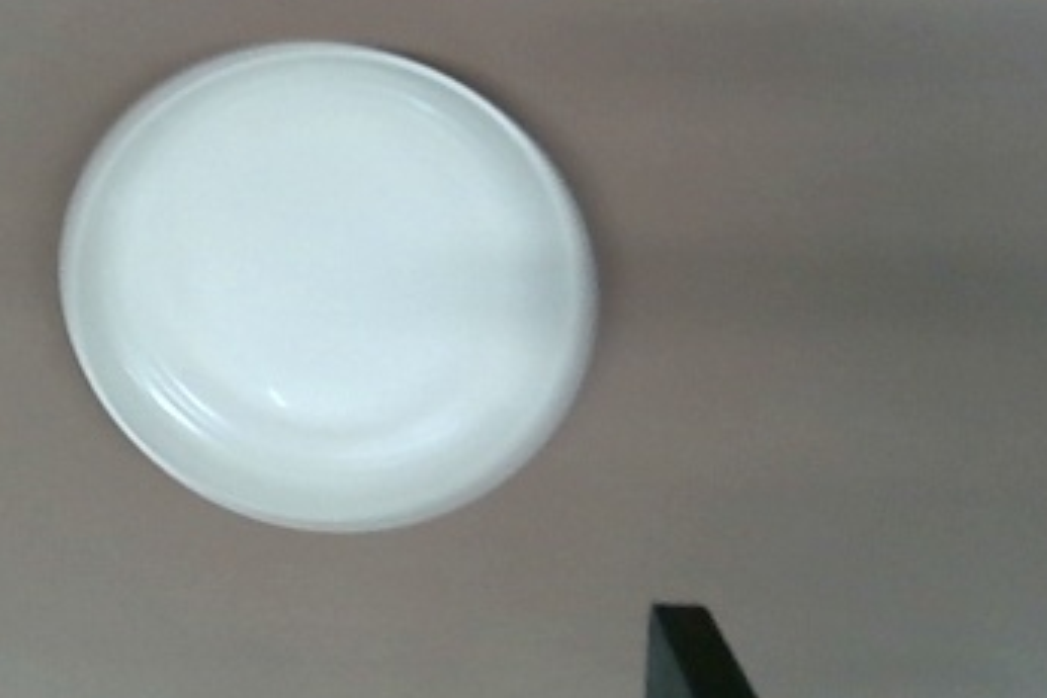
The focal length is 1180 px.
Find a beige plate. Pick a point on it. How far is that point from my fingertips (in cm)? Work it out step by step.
Where the fingertips would meet: at (312, 629), depth ≈ 16.4 cm
Beige plate: at (326, 286), depth ≈ 46.9 cm
Forward = object depth - fingertip depth = 46.9 - 16.4 = 30.5 cm
Right of the fingertips ≈ -1.5 cm
Down from the fingertips ≈ -2.6 cm
Straight-line distance = √(forward² + right² + down²) = √(30.5² + (-1.5)² + (-2.6)²) = 30.6 cm
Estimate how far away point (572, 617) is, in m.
0.521
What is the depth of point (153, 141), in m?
0.439
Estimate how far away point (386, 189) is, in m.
0.453
